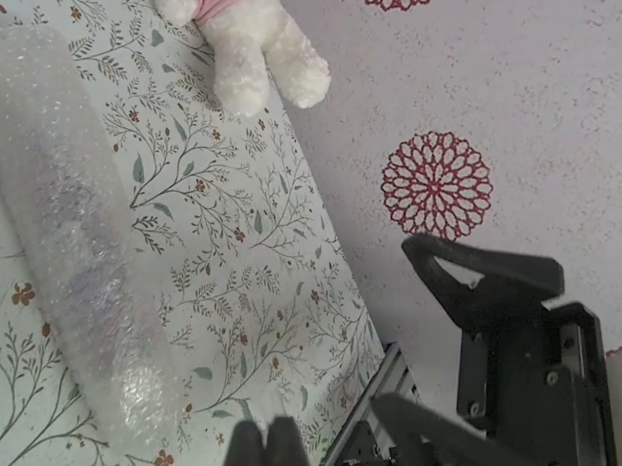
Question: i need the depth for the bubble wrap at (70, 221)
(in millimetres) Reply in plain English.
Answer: 321 mm or so.

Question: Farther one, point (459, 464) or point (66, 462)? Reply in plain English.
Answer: Point (66, 462) is further.

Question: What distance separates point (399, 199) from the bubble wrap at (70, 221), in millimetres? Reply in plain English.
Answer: Estimated: 606 mm.

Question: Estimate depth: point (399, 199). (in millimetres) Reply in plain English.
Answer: Close to 839 mm.

